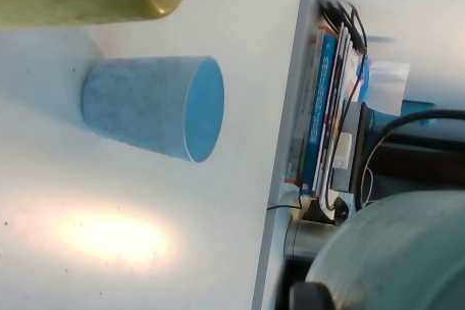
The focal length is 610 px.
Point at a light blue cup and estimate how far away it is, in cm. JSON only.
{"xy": [159, 105], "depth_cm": 42.1}
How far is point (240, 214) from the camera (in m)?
0.886
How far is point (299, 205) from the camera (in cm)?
119.6
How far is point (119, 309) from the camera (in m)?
0.564
